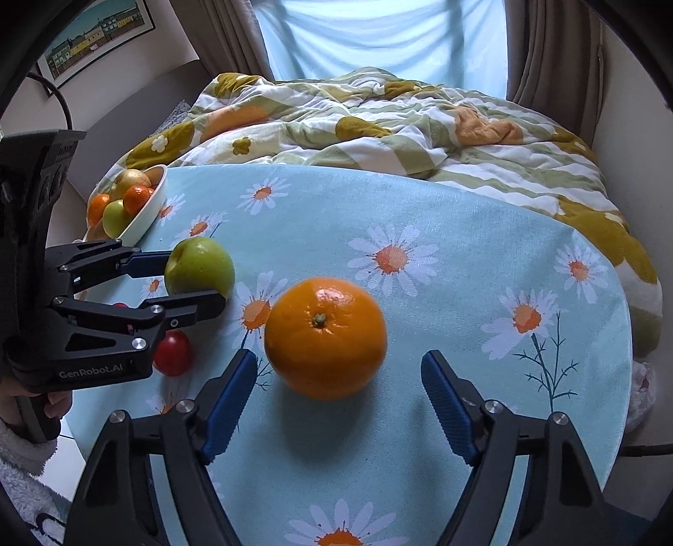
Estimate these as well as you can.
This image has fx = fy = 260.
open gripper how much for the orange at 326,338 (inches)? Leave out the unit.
2.1
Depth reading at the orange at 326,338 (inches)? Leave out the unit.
3.9
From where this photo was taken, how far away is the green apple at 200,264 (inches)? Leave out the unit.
5.5
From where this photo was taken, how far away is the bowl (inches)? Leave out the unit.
8.9
